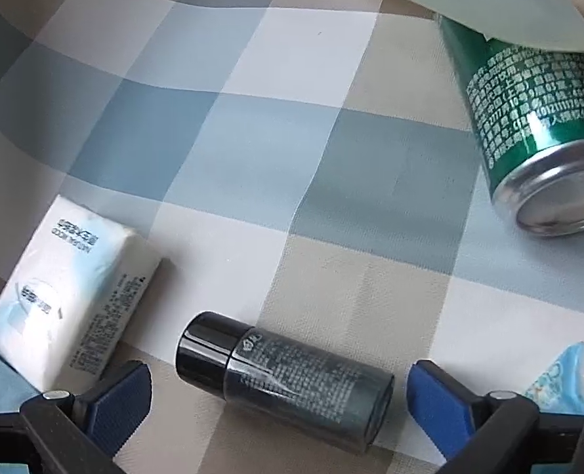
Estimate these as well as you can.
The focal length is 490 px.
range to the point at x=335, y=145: 19.7 cm
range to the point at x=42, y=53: 23.4 cm
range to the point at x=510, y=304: 15.3 cm
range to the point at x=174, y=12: 26.1 cm
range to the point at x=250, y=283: 18.3 cm
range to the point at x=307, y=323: 17.1 cm
